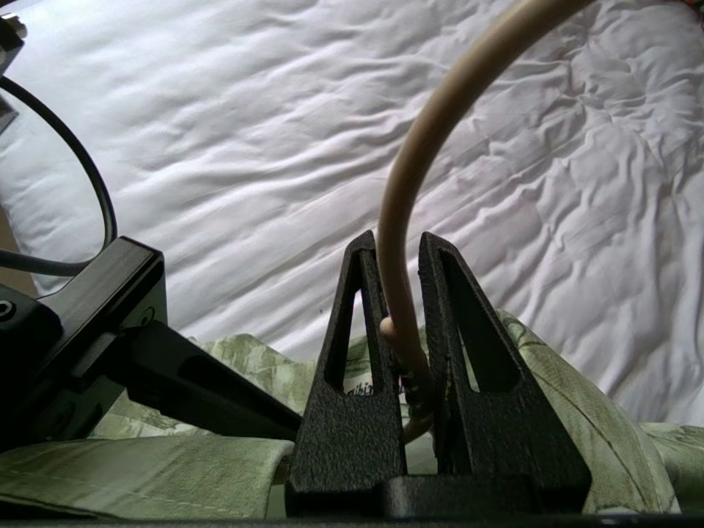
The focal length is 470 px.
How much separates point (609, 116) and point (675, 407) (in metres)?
0.38

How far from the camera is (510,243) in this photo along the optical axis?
0.57 meters

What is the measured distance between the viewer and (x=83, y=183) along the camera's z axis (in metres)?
0.57

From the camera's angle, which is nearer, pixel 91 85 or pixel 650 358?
pixel 650 358

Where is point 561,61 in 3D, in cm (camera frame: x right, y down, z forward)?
(29.4, -28.5, 65.3)

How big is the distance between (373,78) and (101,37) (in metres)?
0.36

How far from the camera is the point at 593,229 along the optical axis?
0.58 metres

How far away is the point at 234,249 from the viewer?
551mm

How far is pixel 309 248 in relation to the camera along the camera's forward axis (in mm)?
557

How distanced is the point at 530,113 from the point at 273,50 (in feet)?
1.16

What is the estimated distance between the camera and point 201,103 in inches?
23.77

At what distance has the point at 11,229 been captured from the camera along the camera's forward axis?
0.56m

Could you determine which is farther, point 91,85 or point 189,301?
point 91,85

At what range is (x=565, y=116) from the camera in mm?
626

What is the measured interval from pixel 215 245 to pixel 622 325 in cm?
48.3

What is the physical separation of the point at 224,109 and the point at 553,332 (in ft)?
1.59

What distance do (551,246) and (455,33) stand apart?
32.9 cm

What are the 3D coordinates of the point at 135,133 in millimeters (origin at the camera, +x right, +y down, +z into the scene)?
(-266, -161, 587)

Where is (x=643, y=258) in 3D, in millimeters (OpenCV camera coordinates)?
(358, -7, 568)

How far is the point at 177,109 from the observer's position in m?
0.60
